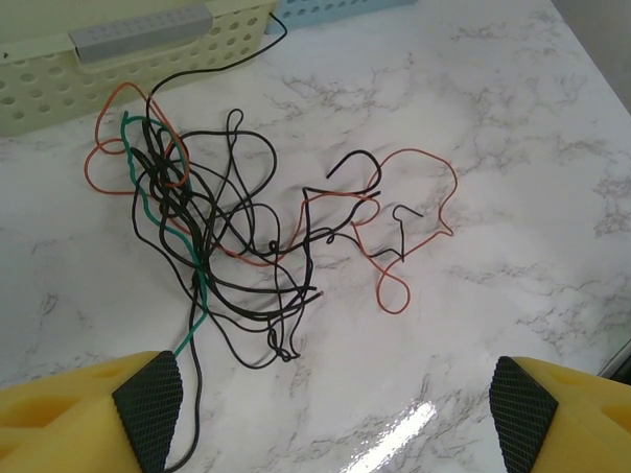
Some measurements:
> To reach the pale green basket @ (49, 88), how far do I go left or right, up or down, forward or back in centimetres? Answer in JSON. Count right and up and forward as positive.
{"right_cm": -17.3, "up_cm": 3.9, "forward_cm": 18.5}
